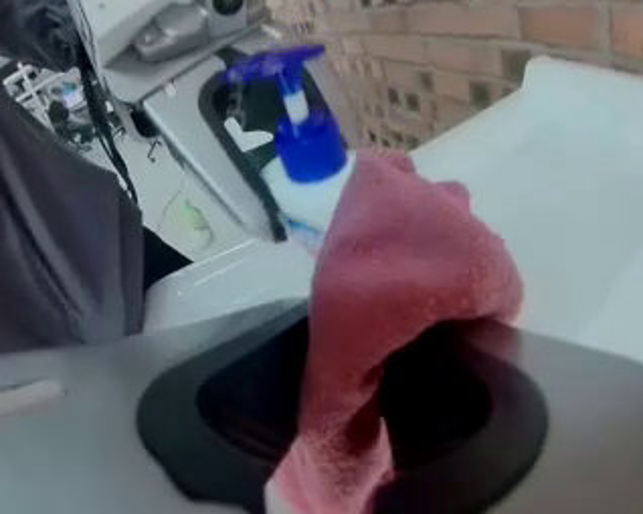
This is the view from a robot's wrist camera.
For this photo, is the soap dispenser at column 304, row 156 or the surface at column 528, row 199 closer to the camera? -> the soap dispenser at column 304, row 156
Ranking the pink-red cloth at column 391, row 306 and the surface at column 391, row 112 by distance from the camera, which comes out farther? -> It's the surface at column 391, row 112.
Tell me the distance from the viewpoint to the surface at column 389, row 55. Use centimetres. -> Looks like 56 cm.
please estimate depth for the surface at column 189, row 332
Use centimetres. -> 8 cm, roughly.
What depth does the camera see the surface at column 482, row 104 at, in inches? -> Close to 17 in.
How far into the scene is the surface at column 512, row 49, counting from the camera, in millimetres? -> Roughly 300 mm from the viewpoint.
